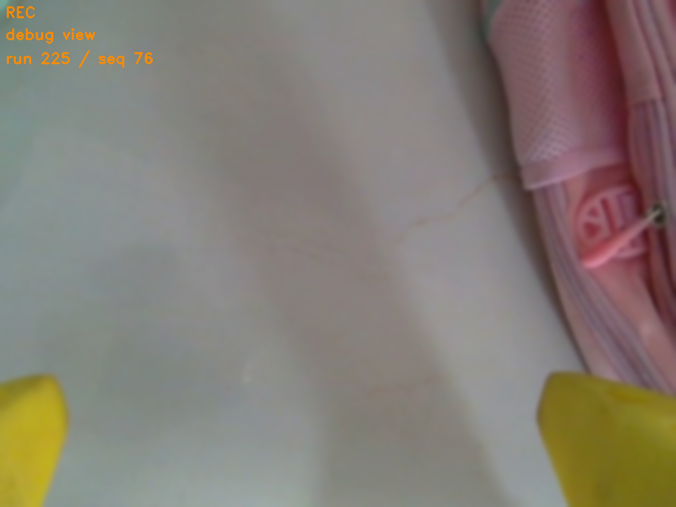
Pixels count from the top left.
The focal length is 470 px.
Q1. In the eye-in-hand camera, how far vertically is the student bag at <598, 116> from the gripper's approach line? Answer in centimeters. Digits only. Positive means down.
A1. -2.2

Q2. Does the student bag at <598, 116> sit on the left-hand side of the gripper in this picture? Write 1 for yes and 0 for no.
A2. 0

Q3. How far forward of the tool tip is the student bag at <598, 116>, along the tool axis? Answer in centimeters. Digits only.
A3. 15.4

